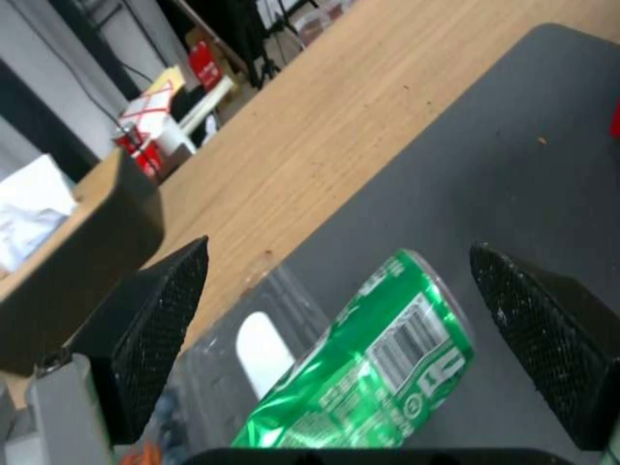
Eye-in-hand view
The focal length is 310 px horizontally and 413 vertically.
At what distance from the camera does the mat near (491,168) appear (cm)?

about 24 cm

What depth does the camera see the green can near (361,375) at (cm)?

about 15 cm

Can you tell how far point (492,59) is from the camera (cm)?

about 30 cm

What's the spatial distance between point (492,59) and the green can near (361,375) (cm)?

about 27 cm

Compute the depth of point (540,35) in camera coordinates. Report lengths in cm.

about 28 cm

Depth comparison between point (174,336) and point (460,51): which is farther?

point (460,51)

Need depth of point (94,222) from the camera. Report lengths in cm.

about 35 cm

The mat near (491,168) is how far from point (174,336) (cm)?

about 24 cm

